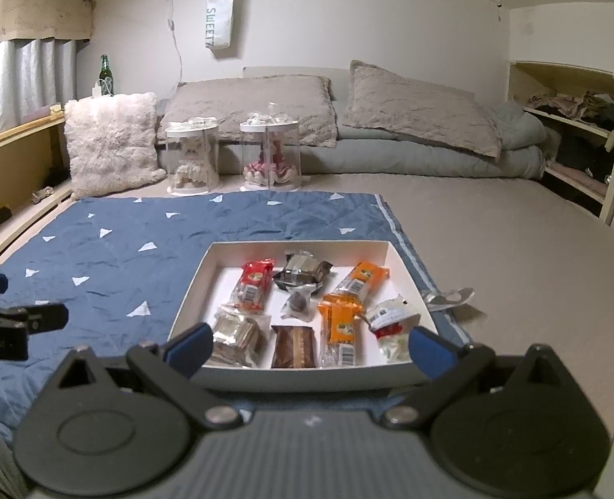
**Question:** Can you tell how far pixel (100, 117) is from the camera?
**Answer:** It's about 783 millimeters away.

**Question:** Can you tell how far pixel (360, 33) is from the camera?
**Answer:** It's about 1150 millimeters away.

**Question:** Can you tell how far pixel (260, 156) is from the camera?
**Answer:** It's about 957 millimeters away.

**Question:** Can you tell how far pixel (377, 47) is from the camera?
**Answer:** It's about 1187 millimeters away.

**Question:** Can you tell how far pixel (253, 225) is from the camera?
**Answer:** It's about 680 millimeters away.

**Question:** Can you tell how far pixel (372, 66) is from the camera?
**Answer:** It's about 1215 millimeters away.

